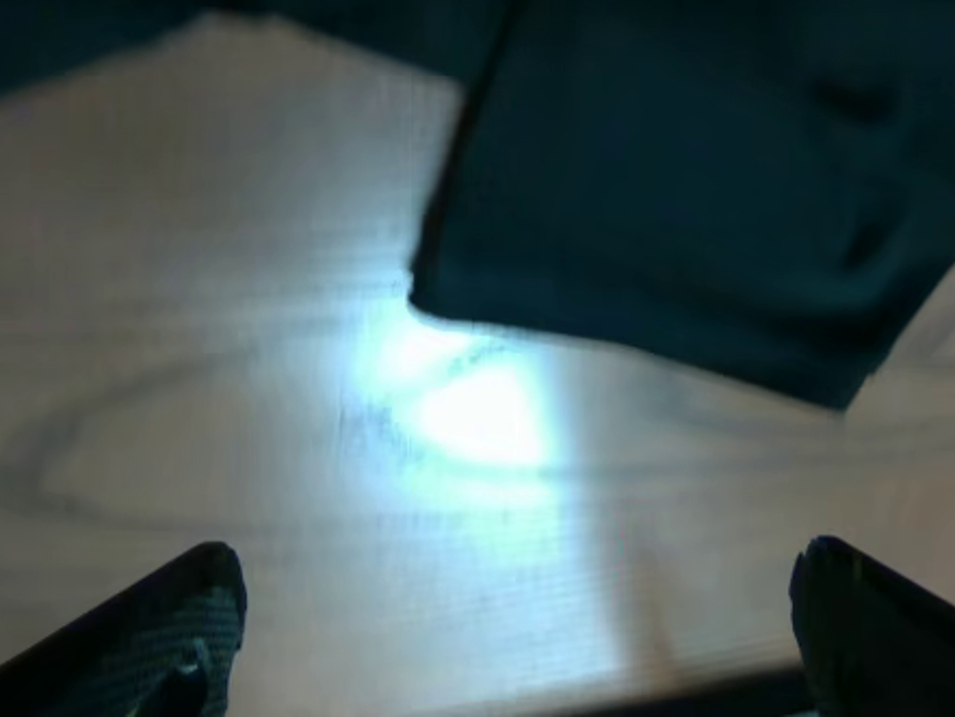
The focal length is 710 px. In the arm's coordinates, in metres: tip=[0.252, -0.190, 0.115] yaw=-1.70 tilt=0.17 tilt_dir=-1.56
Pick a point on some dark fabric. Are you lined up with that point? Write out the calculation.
Dark fabric: pixel (778, 111)
Where the gripper would land: (447, 266)
Gap right in the image ≈ 0.096 m
Gap up in the image ≈ 0.044 m
Image right, in the arm's axes = (cos(yaw), sin(yaw)) = (cos(-1.70), sin(-1.70)) = (-0.129, -0.992)
Image up, in the arm's axes = (-sin(yaw), cos(yaw)) = (0.992, -0.129)
Move = gap right * image right + gap up * image up = 0.096 * (-0.129, -0.992) + 0.044 * (0.992, -0.129) = (0.031, -0.101) m
New position = tip + move = (0.252, -0.190) + (0.031, -0.101) = (0.283, -0.291) m
Distance to move = sqrt(0.031^2 + (-0.101)^2) = 0.106 m
Lined up (within 0.02 m)? 0.106 >= 0.02, so no
